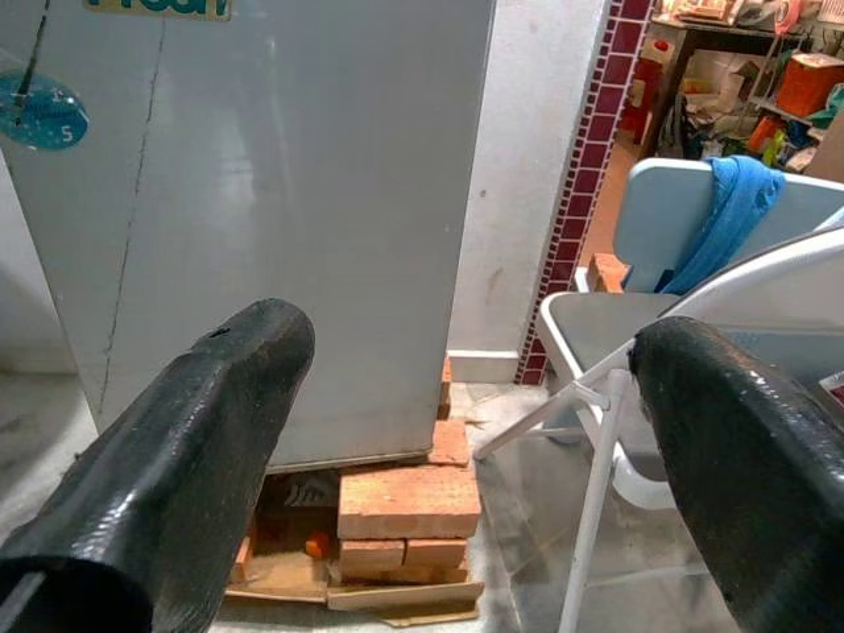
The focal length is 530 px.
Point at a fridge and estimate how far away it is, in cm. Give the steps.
Position in the image: (330, 158)
Opposite edges: (32, 235), (460, 235)
Span in the image = 460 - 32 = 428 px
Physical span ~ 44.5 cm
Depth = focal length * physical span / span in the image = 530 * 44.5 / 428 = 55.1 cm
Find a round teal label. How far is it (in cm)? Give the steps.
Position in the image: (45, 119)
Opposite edges: (44, 77), (44, 148)
Span in the image = 148 - 77 = 71 px
Physical span ~ 6.2 cm
Depth = focal length * physical span / span in the image = 530 * 6.2 / 71 = 46.3 cm
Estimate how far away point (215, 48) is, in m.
0.465
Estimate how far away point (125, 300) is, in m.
0.583
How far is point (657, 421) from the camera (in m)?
0.096
